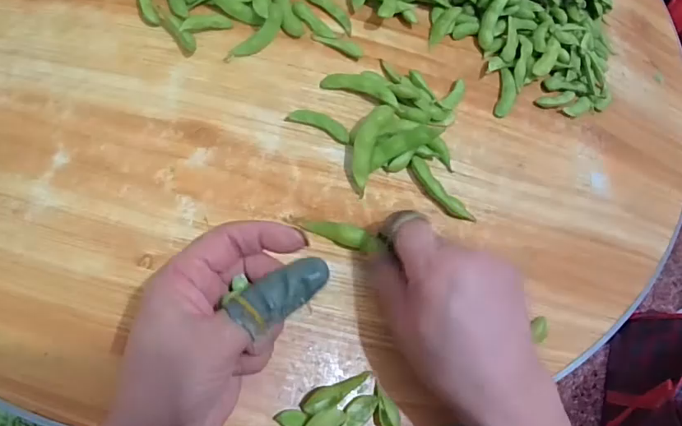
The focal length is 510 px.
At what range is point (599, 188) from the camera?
0.419 meters

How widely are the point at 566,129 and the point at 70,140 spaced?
413 millimetres

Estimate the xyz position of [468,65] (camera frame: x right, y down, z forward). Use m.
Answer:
(0.112, -0.127, 0.418)

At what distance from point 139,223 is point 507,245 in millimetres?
261

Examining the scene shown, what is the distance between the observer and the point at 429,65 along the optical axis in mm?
405

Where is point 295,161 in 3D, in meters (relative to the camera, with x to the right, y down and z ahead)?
(-0.031, -0.036, 0.344)

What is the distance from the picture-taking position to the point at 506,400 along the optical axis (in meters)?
0.248

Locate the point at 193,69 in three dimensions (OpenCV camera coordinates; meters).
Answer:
(-0.105, -0.105, 0.345)

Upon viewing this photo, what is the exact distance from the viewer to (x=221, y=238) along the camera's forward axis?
0.256 metres

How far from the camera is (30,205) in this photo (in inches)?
11.06

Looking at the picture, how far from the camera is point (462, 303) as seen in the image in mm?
259

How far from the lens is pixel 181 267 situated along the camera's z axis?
240 mm

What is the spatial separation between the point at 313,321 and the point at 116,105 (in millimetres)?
200

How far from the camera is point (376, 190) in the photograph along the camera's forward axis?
13.83 inches

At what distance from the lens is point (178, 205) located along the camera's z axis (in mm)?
309
